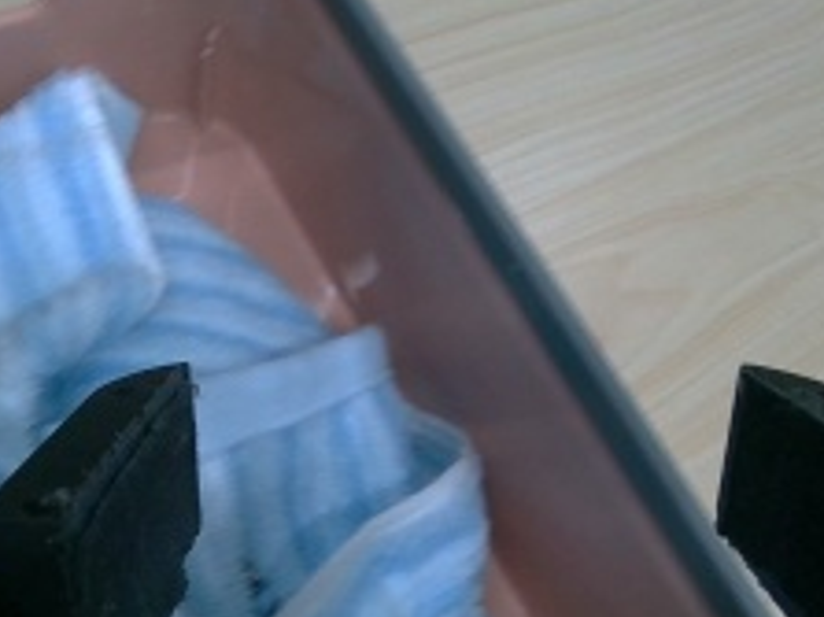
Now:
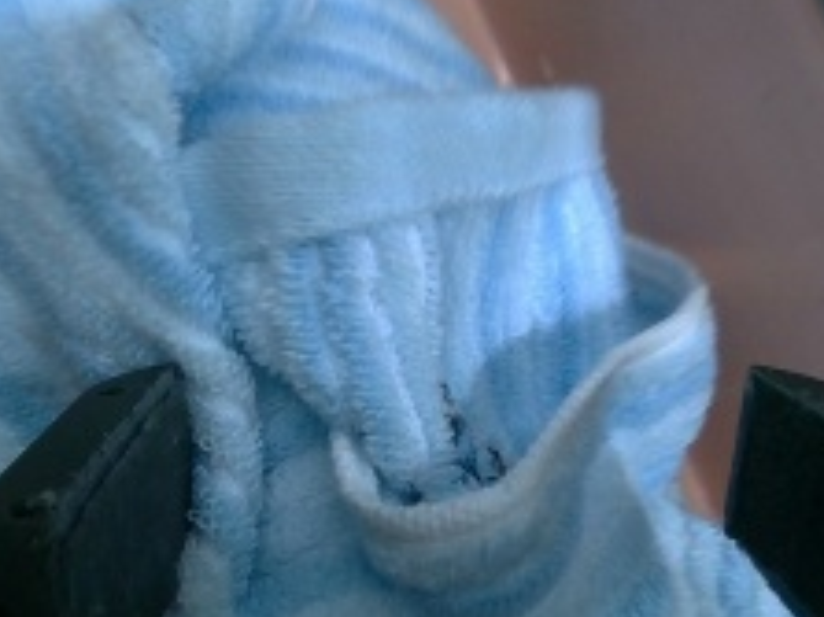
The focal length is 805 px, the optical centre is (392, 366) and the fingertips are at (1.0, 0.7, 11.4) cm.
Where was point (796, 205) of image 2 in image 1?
[512, 393]
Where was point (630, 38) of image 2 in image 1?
[407, 280]
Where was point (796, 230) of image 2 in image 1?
[516, 411]
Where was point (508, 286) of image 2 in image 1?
[305, 482]
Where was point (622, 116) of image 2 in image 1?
[413, 331]
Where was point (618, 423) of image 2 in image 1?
[386, 570]
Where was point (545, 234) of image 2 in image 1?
[332, 440]
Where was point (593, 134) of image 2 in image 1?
[373, 360]
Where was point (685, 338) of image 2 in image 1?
[438, 502]
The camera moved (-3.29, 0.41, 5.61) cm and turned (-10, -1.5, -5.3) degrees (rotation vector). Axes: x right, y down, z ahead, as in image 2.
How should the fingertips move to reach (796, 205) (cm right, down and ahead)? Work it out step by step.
Match in image 1: (512, 393)
Lens distortion: small
With the camera's turn undone = (512, 393) rotated by (10, 1.5, 5.3) degrees = (538, 264)
Parallax in x = 538 - 796 = -258 px
Pixels from centre = 538 - 392 = 146 px
Depth = (focal length * move right - pixels from centre * move ahead) / parallax = (805 * (-3.29) - 146 * 5.61) / (-258) = (-2648.45 - 819.06) / (-258) = -3467.51 / (-258) = 13.4 cm
Right of the camera = (x - centre x) * depth / focal length = (796 - 392) * 13.4 / 805 = 6.7 cm
Down from the camera = (y - centre y) * depth / focal length = (205 - 366) * 13.4 / 805 = -2.7 cm
From the fingertips = (right, down, depth) - fingertips = (6.7, -2.7, 13.4) - (1.0, 0.7, 11.4) = (5.7, -3.4, 2.0) cm
Would closing now pinch that exact spot? no
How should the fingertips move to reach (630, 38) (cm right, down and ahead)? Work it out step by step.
Match in image 1: (407, 280)
Lens distortion: small
With the camera's turn undone = (407, 280) rotated by (10, 1.5, 5.3) degrees = (444, 137)
Parallax in x = 444 - 630 = -186 px
Pixels from centre = 444 - 392 = 52 px
Depth = (focal length * move right - pixels from centre * move ahead) / parallax = (805 * (-3.29) - 52 * 5.61) / (-186) = (-2648.45 - 291.72) / (-186) = -2940.17 / (-186) = 15.8 cm
Right of the camera = (x - centre x) * depth / focal length = (630 - 392) * 15.8 / 805 = 4.7 cm
Down from the camera = (y - centre y) * depth / focal length = (38 - 366) * 15.8 / 805 = -6.4 cm
From the fingertips = (right, down, depth) - fingertips = (4.7, -6.4, 15.8) - (1.0, 0.7, 11.4) = (3.7, -7.1, 4.4) cm
Would closing now pinch that exact spot? no
